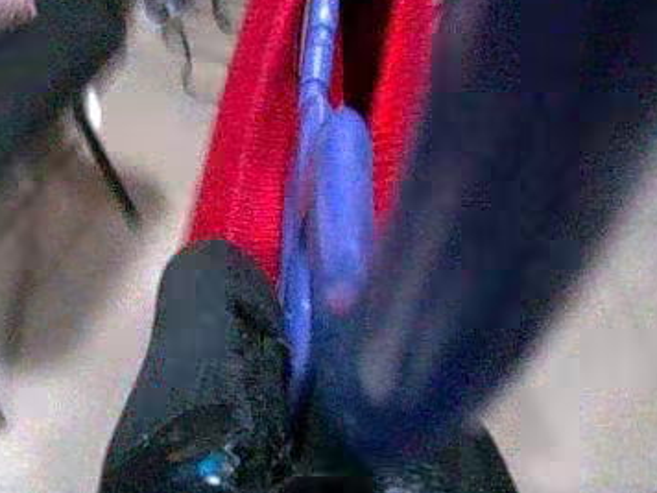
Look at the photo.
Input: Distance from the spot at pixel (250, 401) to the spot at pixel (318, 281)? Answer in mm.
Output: 15 millimeters
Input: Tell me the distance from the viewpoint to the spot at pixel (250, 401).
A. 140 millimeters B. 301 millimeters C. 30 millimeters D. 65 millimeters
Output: D.
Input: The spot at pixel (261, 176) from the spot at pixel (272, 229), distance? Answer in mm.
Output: 8 millimeters
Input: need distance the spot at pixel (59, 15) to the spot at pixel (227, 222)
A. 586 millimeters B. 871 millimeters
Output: B.
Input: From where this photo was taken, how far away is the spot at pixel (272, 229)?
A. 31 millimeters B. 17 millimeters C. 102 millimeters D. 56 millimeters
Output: C.
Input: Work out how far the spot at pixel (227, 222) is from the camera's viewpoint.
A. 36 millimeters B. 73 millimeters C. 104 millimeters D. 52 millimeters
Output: C.
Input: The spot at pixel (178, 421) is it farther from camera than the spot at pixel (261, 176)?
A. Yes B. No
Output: B.
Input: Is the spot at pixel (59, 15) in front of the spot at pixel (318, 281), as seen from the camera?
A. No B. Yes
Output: A.
